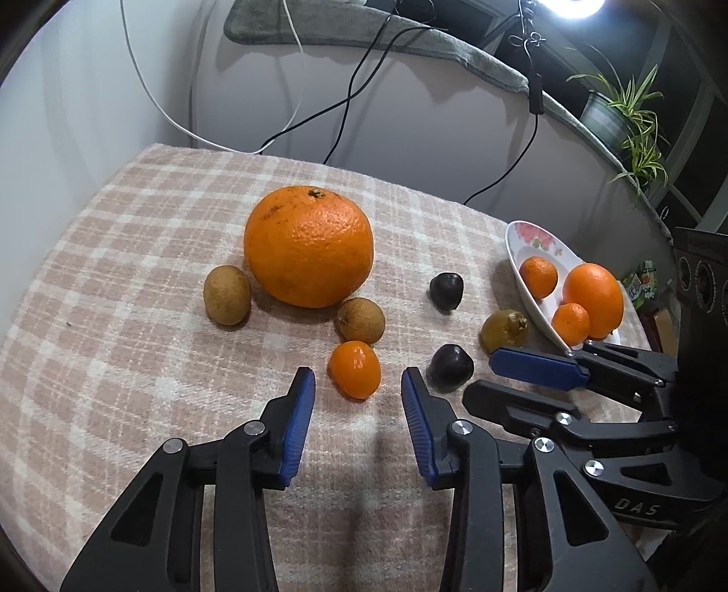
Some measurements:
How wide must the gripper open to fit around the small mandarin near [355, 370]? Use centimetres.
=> 2.4 cm.
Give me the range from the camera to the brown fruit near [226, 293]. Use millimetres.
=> 124 mm.
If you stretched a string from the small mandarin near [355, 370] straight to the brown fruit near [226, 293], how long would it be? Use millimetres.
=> 72 mm.
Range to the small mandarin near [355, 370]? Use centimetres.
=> 12.8 cm.
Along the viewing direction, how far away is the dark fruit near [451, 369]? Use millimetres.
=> 144 mm.
